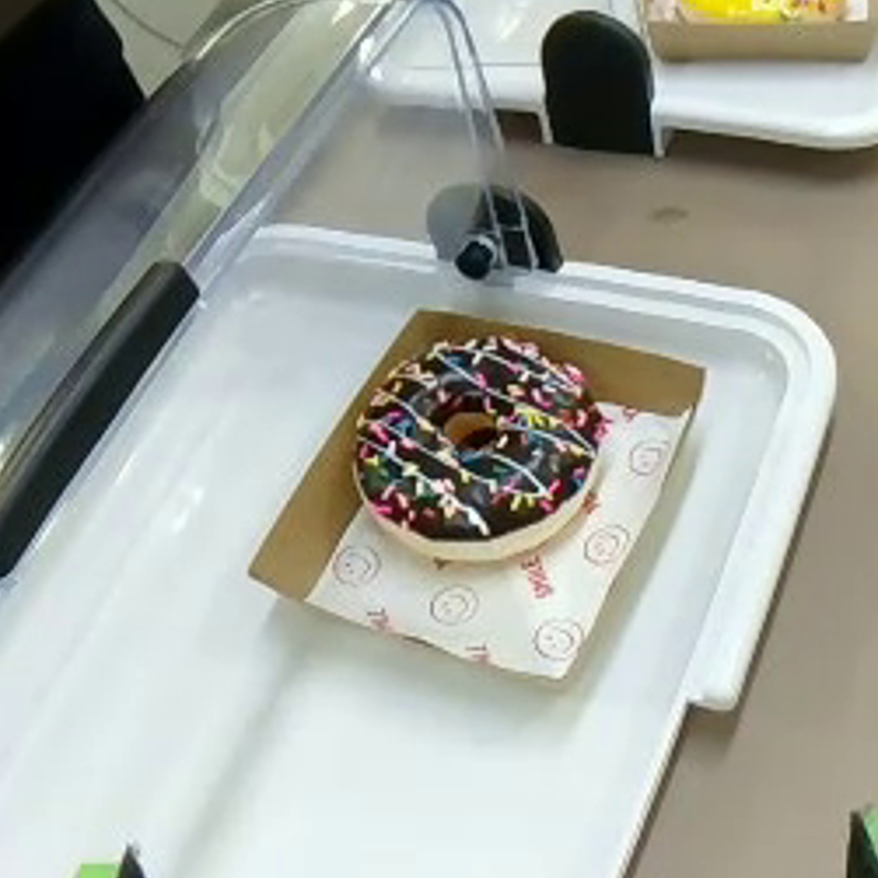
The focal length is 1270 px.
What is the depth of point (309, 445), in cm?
52.5
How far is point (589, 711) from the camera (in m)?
0.429
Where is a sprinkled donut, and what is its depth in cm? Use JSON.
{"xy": [477, 439], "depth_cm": 46.8}
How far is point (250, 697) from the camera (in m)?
0.463
